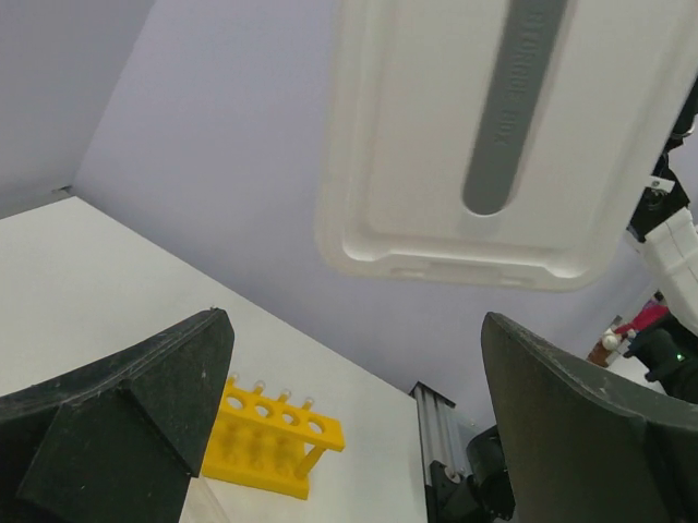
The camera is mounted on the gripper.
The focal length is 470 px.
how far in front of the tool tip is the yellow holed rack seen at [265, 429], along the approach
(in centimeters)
Roughly 9.1 cm.
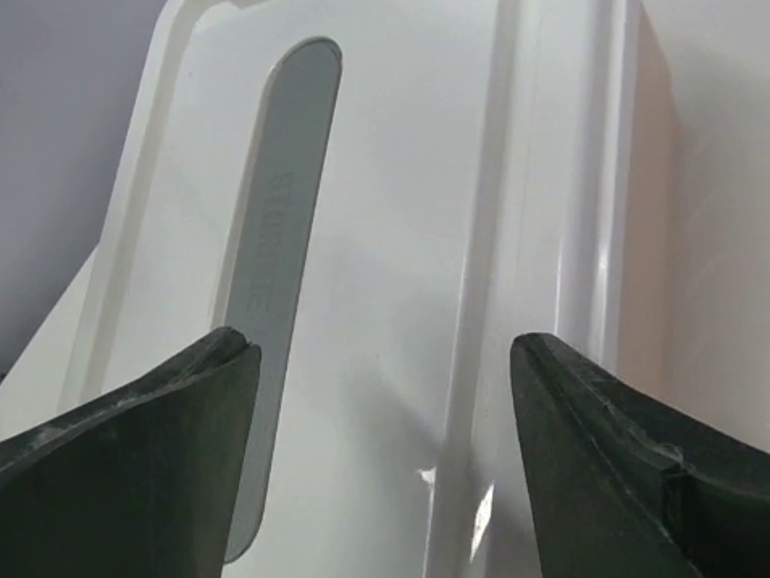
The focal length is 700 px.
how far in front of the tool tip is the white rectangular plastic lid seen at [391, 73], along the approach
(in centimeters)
Roughly 9.3 cm.
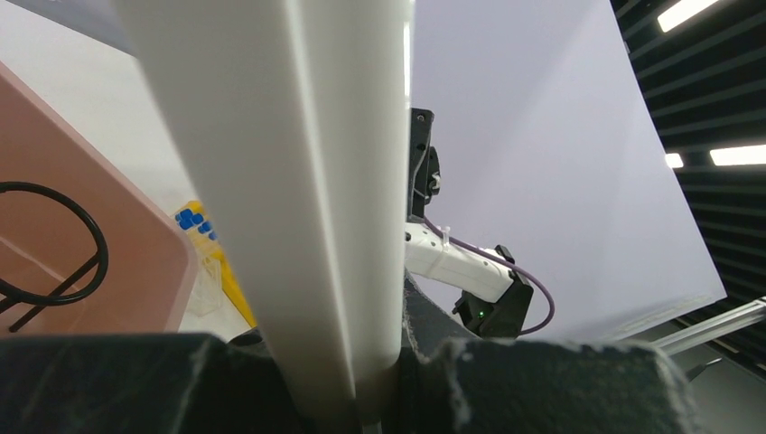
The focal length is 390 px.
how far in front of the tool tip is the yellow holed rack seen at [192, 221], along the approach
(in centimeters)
Roughly 20.8 cm.
